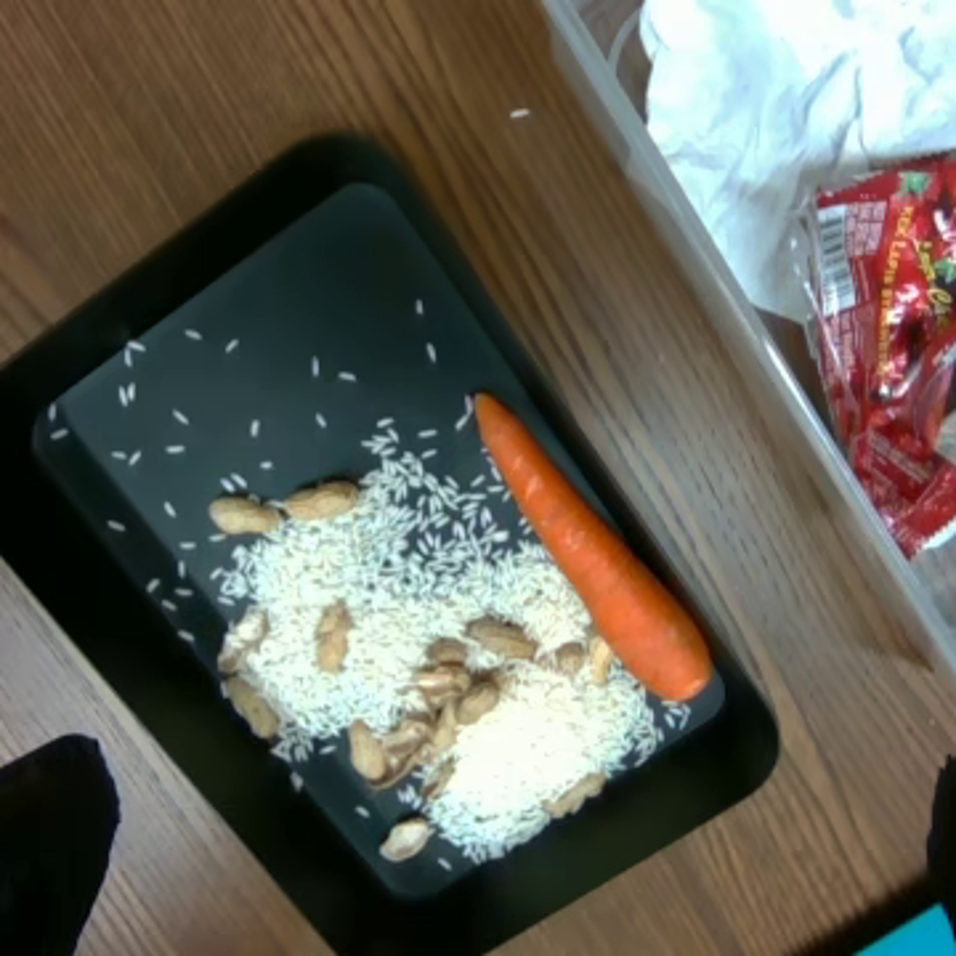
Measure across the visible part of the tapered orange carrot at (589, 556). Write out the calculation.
Real span ~ 13.0 cm
Opposite edges: (475, 414), (698, 691)
Span in pixels = sqrt((698 - 475)**2 + (691 - 414)**2) = 356 px
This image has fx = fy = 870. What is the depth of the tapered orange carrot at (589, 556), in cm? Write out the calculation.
Distance from the camera = focal length * real span / span in pixels = 870 * 13.0 / 356 = 31.8 cm
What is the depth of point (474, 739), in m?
0.345
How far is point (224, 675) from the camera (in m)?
0.343
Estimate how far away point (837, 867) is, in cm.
36.5
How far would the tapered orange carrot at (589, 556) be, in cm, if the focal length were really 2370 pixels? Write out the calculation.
Distance from the camera = focal length * real span / span in pixels = 2370 * 13.0 / 356 = 86.5 cm
